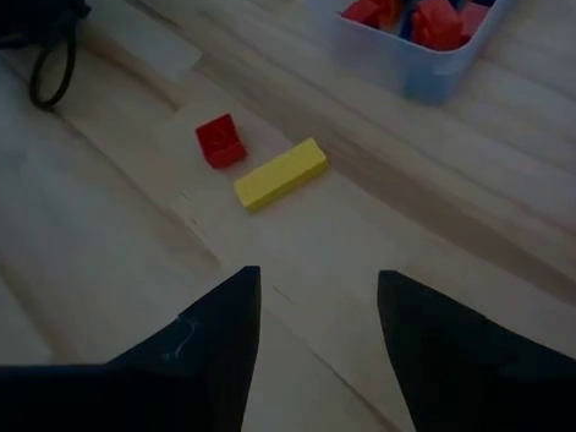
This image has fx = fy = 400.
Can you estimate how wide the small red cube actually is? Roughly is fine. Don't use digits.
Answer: three centimetres
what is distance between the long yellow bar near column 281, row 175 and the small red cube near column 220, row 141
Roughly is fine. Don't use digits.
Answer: six centimetres
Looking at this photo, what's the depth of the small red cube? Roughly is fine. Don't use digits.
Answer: thirty-two centimetres
